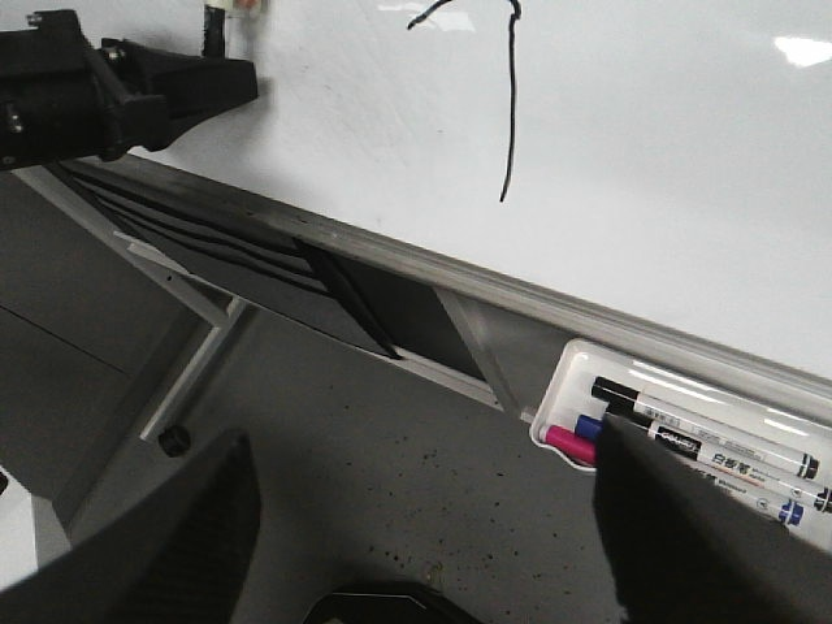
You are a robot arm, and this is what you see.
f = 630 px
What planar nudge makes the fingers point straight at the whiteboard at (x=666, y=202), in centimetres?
right 11.1; up 1.1
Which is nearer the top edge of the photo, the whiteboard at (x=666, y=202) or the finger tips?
the whiteboard at (x=666, y=202)
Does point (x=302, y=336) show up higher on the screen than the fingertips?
yes
